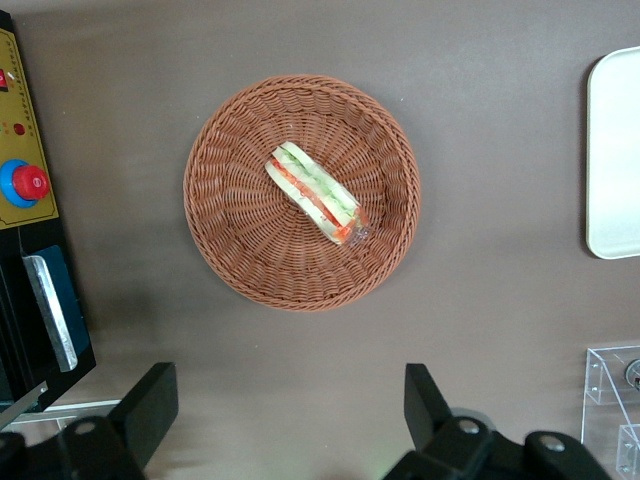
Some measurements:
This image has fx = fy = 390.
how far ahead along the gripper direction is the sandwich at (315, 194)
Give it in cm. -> 29 centimetres.
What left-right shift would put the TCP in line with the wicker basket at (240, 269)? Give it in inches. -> Left by 4 inches.
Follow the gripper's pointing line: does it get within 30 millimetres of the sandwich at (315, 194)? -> No.
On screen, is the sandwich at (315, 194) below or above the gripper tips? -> The sandwich at (315, 194) appears above the gripper tips in the camera image.
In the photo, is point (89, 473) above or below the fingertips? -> In the photo, point (89, 473) is below the fingertips.
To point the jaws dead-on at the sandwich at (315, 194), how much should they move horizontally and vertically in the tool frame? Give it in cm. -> Right by 1 centimetre and up by 6 centimetres.
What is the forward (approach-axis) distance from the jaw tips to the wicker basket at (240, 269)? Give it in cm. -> 36 centimetres.
